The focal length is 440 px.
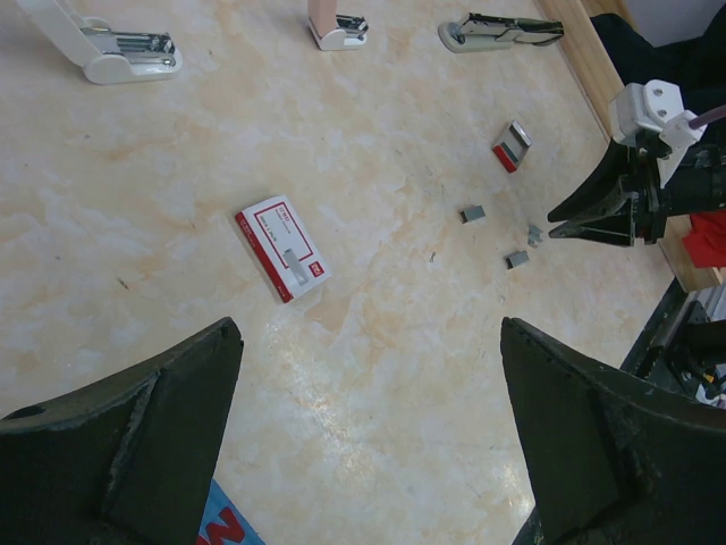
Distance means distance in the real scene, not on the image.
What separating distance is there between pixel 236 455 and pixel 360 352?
111mm

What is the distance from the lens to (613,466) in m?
0.08

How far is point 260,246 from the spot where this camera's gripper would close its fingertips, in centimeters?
16.6

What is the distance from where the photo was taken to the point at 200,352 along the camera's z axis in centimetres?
11.5

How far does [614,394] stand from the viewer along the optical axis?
0.08 meters

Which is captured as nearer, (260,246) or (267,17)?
(260,246)

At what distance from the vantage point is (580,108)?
69.3 cm

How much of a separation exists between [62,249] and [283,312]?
13.1 cm

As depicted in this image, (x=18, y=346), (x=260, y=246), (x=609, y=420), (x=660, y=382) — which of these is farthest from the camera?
(x=660, y=382)

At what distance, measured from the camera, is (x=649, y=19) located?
795 mm

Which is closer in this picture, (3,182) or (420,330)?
(3,182)

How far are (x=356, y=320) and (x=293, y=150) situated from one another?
14.1cm

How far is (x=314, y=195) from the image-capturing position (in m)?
0.34

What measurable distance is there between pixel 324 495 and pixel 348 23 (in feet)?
1.26

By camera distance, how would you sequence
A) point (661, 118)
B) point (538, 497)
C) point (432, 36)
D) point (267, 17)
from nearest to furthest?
point (538, 497), point (661, 118), point (267, 17), point (432, 36)

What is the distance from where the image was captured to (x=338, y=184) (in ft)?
1.19

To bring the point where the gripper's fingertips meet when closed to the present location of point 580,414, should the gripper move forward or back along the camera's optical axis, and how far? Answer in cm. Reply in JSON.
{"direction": "back", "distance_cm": 5.8}

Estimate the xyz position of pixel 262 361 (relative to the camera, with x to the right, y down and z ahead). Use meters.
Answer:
(-0.068, 0.057, 0.284)

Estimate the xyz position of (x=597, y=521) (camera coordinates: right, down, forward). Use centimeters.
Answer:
(4.4, 4.8, 8.5)

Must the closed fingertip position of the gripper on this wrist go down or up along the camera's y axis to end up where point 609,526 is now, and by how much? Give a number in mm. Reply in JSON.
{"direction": "down", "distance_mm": 28}

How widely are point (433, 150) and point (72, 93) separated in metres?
0.31

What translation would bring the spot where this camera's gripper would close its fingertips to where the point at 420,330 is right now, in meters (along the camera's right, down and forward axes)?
(0.042, 0.029, 0.220)

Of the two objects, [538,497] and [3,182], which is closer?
[538,497]

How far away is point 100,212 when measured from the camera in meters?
0.25

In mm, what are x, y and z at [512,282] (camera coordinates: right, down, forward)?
(149, 9, 461)

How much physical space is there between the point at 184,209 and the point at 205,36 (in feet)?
0.47

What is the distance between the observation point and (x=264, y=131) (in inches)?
13.17
